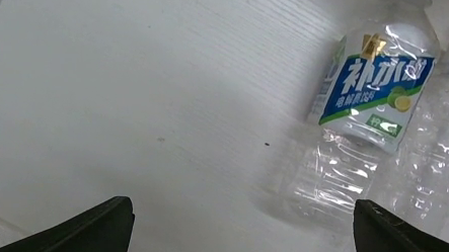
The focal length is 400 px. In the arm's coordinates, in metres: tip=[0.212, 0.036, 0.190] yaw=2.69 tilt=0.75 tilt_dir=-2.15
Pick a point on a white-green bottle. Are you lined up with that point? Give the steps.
White-green bottle: at (374, 83)
Where the gripper would land, going straight down: (225, 151)
Offset right in the image ≈ 0.099 m
Offset up in the image ≈ 0.052 m
Image right, in the arm's axes = (cos(yaw), sin(yaw)) = (cos(2.69), sin(2.69)) = (-0.900, 0.436)
Image up, in the arm's axes = (-sin(yaw), cos(yaw)) = (-0.436, -0.900)
Move = offset right × image right + offset up × image up = 0.099 × (-0.900, 0.436) + 0.052 × (-0.436, -0.900) = (-0.112, -0.004) m
New position = tip + move = (0.212, 0.036) + (-0.112, -0.004) = (0.100, 0.032) m
Distance to move = √((-0.112)² + (-0.004)²) = 0.112 m
Lined up (within 0.02 m)? 0.112 ≥ 0.02, so no
